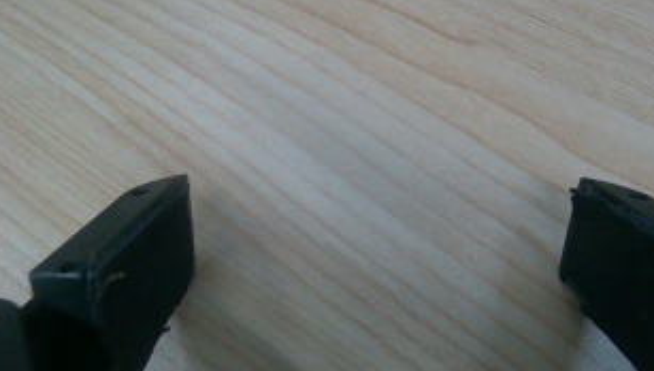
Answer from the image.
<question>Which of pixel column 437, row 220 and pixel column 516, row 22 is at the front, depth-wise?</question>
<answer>pixel column 437, row 220</answer>
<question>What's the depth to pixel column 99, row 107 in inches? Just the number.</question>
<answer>5.1</answer>
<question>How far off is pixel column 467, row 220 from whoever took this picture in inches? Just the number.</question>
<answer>4.5</answer>
